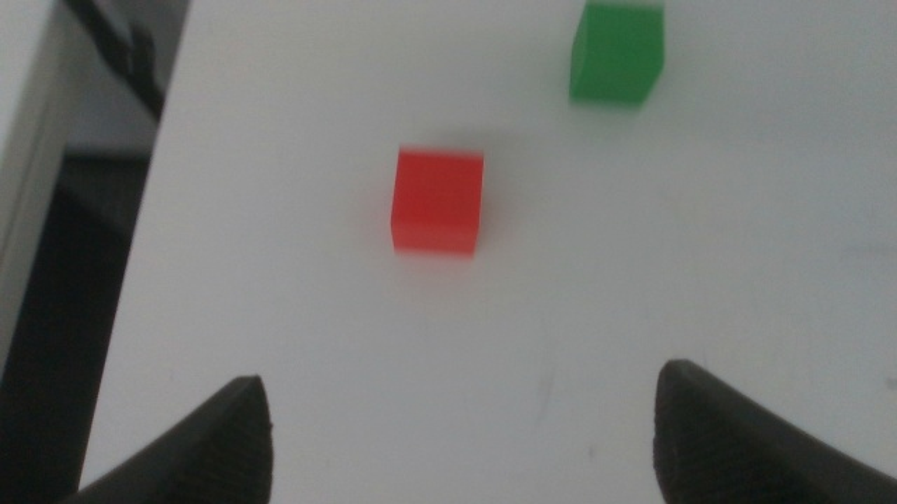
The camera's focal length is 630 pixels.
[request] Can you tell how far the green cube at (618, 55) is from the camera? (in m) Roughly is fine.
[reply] 0.38
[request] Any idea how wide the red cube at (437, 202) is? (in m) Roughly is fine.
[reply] 0.05
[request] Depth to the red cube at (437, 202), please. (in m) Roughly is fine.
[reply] 0.35
